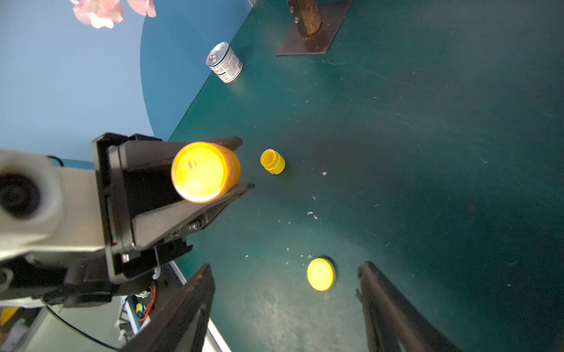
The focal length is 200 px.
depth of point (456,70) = 27.5 cm.
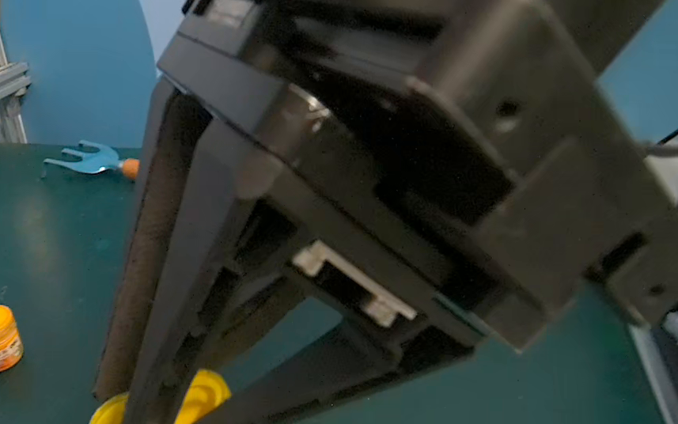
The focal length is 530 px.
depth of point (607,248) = 10.3 cm.
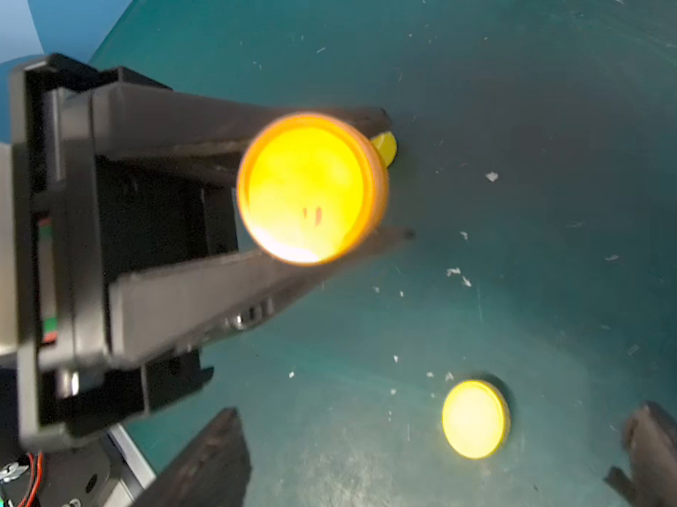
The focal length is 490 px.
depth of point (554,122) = 28.5 cm.
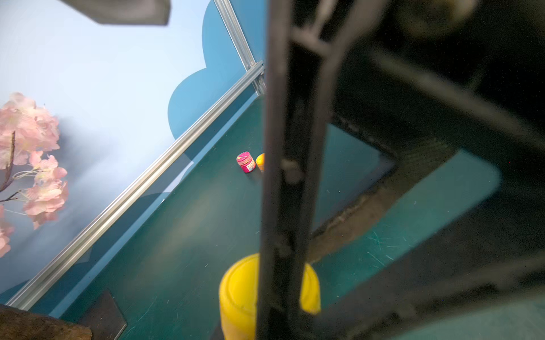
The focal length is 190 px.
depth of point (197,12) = 55.0 cm.
